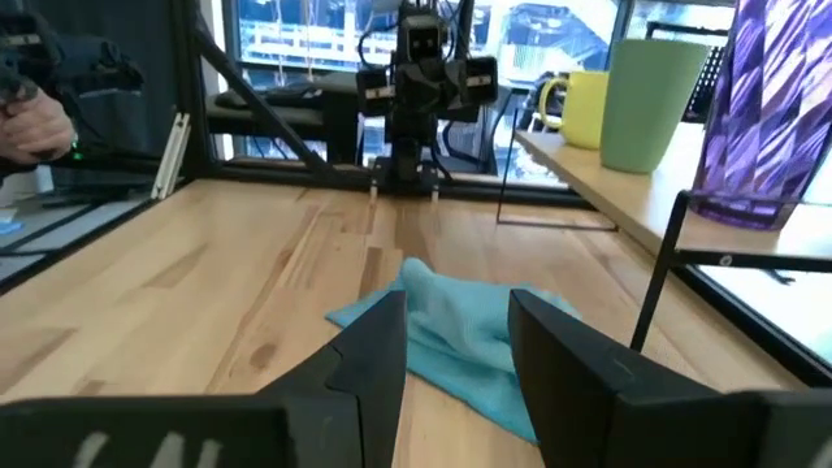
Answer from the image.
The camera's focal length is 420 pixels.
(1) Is the green cup at (x=657, y=65) at a distance of less than 20 inches from the tips of the gripper fingers? Yes or no?
Solution: Yes.
(2) gripper axis vs the blue cloth at (x=458, y=310): inside 2 inches? Yes or no?
Solution: No.
(3) How deep is the blue cloth at (x=458, y=310) relative to the fingertips, in the gripper's pointing direction?
Solution: 7.6 inches along the approach axis.
(4) Across and up/down, how far is the purple tumbler at (x=767, y=137) from where the TCP is pointing?
Solution: Just 8.5 inches to the right and 0.8 inches up.
(5) How far is the purple tumbler at (x=767, y=137) in front of your fingers, counting only the direction they point?
Solution: Approx. 7.2 inches.
